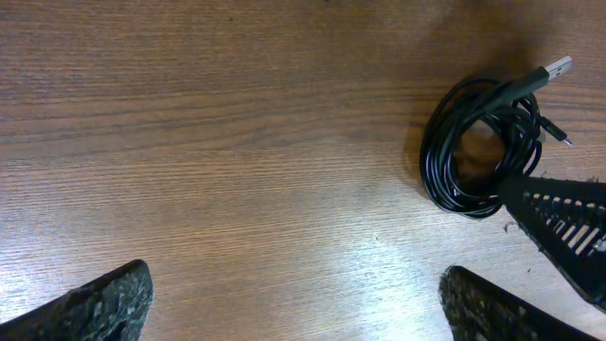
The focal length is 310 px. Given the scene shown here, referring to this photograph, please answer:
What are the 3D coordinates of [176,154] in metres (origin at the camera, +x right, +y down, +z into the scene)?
(-0.077, -0.010, 0.187)

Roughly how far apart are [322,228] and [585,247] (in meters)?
0.155

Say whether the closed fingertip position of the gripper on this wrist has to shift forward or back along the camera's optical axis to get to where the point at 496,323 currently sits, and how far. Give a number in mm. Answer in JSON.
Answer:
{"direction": "back", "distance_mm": 23}

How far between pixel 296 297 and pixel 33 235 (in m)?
0.179

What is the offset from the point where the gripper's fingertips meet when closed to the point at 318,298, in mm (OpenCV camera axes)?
(13, 71, 156)

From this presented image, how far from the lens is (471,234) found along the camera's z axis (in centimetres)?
27.3

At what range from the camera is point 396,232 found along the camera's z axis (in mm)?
250

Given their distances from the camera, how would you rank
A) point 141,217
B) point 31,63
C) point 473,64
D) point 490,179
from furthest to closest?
point 490,179
point 473,64
point 141,217
point 31,63

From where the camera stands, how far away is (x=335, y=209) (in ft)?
0.749

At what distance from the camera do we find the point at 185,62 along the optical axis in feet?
0.565

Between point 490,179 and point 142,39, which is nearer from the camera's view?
point 142,39

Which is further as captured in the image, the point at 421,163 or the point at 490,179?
the point at 490,179

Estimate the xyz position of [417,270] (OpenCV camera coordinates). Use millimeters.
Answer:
(100, 87, 270)

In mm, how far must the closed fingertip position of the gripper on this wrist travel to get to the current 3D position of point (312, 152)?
123

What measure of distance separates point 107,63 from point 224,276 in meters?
0.153

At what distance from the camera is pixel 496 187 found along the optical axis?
0.806 feet

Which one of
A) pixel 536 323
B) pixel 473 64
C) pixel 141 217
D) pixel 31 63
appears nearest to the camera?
pixel 536 323

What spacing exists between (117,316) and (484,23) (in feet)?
0.852

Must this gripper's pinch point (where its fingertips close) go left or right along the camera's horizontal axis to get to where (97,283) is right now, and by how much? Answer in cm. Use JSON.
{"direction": "left", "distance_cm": 4.9}

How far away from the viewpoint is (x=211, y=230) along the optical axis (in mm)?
208

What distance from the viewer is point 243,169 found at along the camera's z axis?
20.1 centimetres

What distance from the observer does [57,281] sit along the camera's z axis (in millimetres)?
192

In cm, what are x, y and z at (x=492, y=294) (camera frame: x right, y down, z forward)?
(4.6, 3.0, 7.5)

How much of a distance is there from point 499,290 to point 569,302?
391mm

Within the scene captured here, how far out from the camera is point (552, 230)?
18.2cm

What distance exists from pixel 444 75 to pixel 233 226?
182 mm

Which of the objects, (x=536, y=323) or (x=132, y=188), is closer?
(x=536, y=323)
